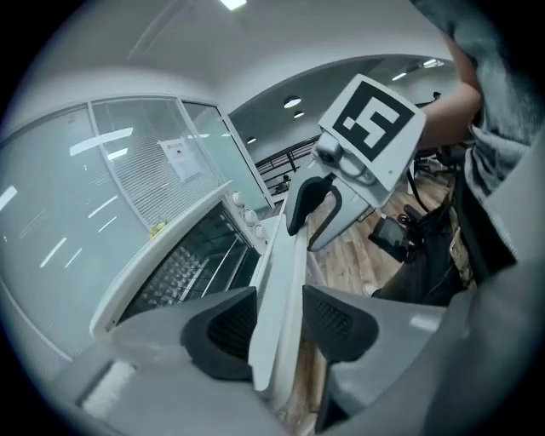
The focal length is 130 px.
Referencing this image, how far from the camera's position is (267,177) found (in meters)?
2.760

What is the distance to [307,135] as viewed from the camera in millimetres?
3931

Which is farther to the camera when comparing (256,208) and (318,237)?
(256,208)

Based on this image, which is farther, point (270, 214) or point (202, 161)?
point (270, 214)

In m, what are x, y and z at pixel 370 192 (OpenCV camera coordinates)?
(0.094, -0.028, 0.108)

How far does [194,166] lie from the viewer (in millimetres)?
1208

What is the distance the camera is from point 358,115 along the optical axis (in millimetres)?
77

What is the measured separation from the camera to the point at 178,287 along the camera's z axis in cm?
33.2

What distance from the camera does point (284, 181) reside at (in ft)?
8.530

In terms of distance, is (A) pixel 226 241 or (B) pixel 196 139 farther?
(B) pixel 196 139

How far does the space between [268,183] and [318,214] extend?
145.4 centimetres

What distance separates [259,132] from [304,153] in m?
2.546

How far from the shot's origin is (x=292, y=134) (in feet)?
12.917

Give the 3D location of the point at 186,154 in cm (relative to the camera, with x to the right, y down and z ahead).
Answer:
(-95.0, -71.5, 113.1)

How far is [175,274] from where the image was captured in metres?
0.342

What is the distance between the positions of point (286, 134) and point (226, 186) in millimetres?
4681

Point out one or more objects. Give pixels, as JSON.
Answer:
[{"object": "oven door", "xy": [285, 289]}]

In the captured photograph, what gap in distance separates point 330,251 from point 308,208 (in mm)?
1152
